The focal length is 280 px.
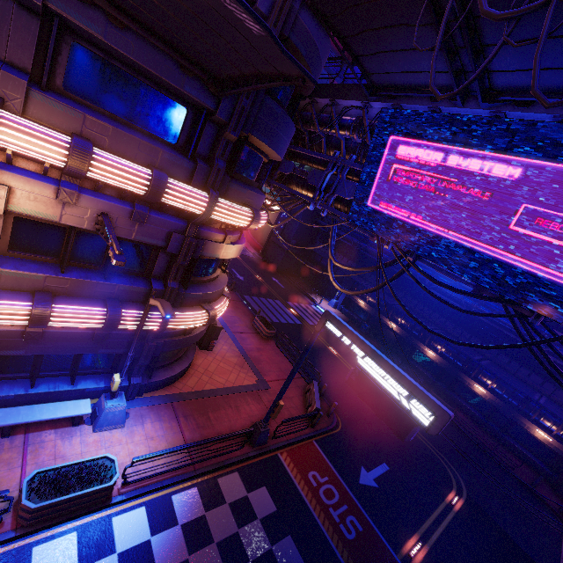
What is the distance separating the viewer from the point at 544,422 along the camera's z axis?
23.3m

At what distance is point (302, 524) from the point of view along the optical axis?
1090cm

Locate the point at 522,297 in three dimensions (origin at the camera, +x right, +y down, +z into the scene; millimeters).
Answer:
(6627, 448, 7754)

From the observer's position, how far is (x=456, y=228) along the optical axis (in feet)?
29.2

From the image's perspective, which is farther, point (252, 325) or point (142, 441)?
point (252, 325)

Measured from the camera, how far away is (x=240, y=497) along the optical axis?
10766mm

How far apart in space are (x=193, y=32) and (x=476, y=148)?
26.3 feet

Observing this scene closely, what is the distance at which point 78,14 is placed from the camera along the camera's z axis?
6250mm

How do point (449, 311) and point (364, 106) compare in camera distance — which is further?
point (449, 311)

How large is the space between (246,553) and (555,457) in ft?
89.6

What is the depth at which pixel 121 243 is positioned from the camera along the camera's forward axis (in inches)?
384

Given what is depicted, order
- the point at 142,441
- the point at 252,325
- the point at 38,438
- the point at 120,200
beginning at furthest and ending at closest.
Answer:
the point at 252,325, the point at 142,441, the point at 38,438, the point at 120,200

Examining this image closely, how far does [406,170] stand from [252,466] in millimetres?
13394

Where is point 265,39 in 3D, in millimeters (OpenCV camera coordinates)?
(-275, -4093, 4754)

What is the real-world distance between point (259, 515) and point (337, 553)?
327 cm

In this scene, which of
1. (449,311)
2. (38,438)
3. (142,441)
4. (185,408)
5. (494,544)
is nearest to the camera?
(38,438)

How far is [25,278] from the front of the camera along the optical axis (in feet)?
26.7

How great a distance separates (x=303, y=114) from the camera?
15594 millimetres

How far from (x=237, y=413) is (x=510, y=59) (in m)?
16.1

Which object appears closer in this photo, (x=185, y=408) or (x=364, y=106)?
(x=364, y=106)

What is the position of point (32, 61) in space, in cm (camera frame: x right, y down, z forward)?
(-574, -507, 648)

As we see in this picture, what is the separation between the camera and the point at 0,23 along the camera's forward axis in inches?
236

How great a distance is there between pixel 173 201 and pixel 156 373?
27.9 feet
